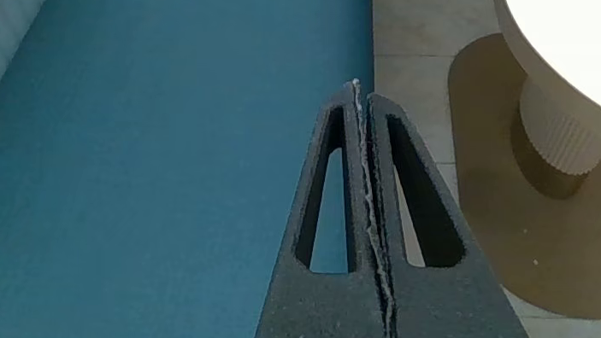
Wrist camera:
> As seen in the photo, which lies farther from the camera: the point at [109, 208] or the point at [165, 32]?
point at [165, 32]
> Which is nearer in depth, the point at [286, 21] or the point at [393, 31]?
point at [286, 21]
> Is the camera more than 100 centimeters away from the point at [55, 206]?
no
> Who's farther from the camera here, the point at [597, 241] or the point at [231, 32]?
point at [597, 241]
